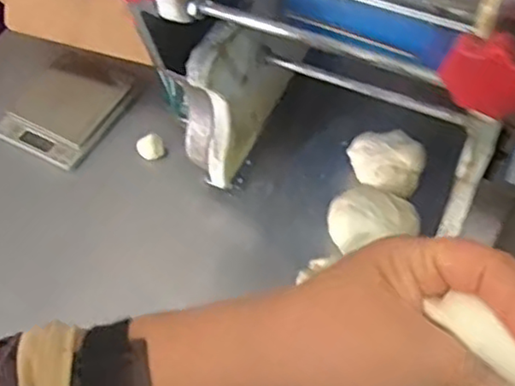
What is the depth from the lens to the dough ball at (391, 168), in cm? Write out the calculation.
Edge pixels: (346, 154), (426, 154)
Actual size across the view ≈ 7.5 cm
Apparent size = 426 − 346 = 80 px
Focal length ≈ 660 px
Distance = focal length × actual size ÷ apparent size = 660 × 7.5 ÷ 80 = 61.9 cm
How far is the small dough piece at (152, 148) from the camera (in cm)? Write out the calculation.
Edge pixels: (135, 147), (165, 148)
Actual size across the view ≈ 3.0 cm
Apparent size = √((165 − 135)² + (148 − 147)²) = 30 px
Distance = focal length × actual size ÷ apparent size = 660 × 3.0 ÷ 30 = 66.0 cm
